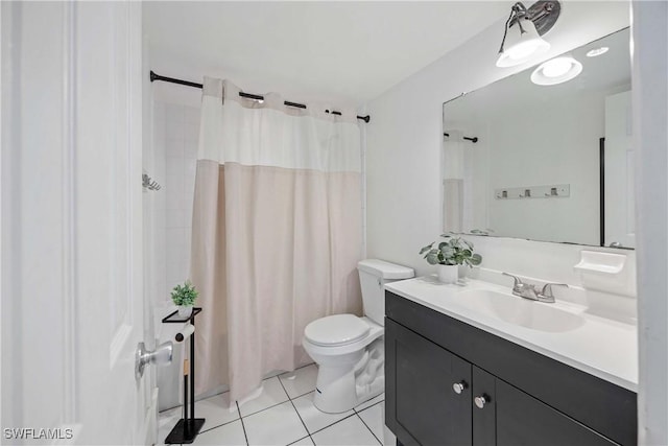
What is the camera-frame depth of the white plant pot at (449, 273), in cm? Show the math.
Edges: (437, 273), (459, 273)
True size parallel to the image plane ≈ 11.6 cm
Size in the image = 459 - 437 = 22 px
Focal length ≈ 260 px
Depth = focal length * true size / size in the image = 260 * 11.6 / 22 = 137.1 cm
